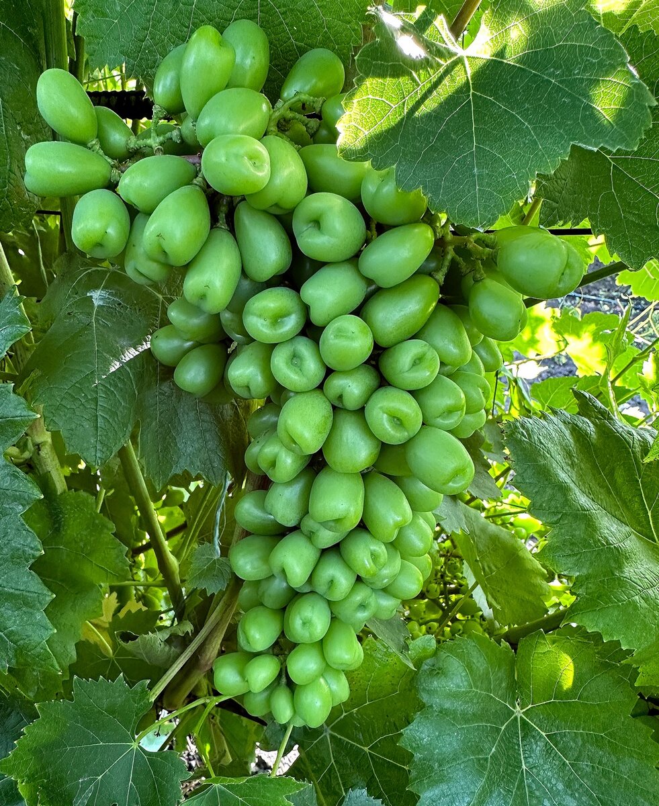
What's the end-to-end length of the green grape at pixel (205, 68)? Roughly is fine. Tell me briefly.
27 millimetres or so.
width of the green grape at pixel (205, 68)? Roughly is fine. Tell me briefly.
Approximately 15 millimetres.
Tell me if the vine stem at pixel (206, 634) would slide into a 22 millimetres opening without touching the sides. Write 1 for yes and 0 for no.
1
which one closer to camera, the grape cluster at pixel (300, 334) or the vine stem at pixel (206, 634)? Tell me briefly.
Should be the grape cluster.
